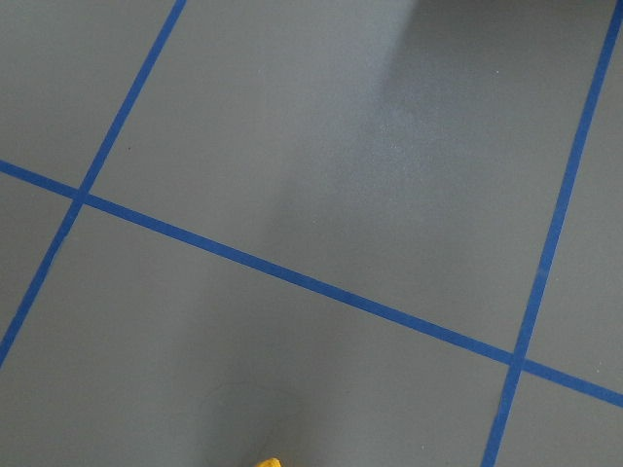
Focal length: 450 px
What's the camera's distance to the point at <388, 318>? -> roughly 377 millimeters
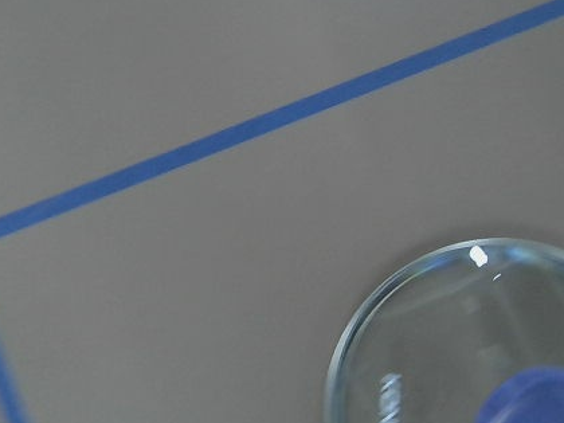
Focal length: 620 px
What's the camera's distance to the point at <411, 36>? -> roughly 329 millimeters
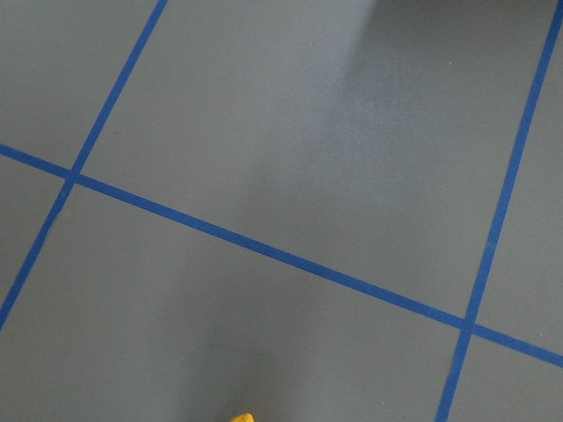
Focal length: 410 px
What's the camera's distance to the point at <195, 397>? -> roughly 359 millimeters
